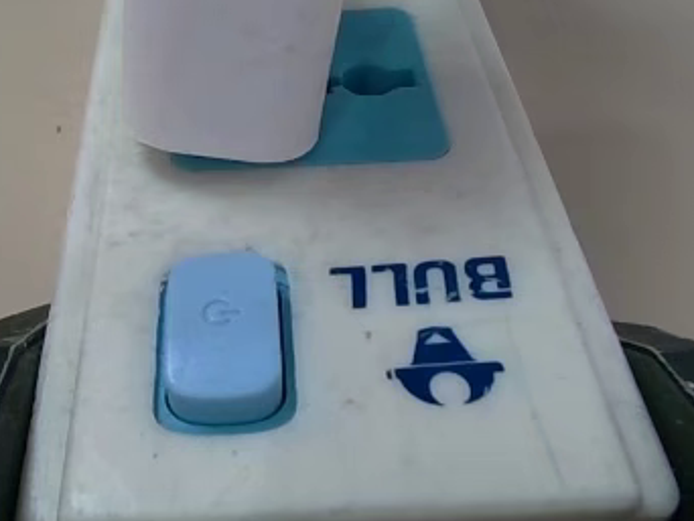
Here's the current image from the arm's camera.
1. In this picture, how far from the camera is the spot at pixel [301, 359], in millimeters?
73 mm
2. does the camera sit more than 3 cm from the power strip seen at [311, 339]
Yes
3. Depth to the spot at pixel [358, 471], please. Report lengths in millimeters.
67 mm
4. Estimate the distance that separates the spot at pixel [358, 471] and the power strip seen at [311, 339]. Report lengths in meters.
0.014 m
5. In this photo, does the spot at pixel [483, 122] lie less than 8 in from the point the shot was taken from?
Yes
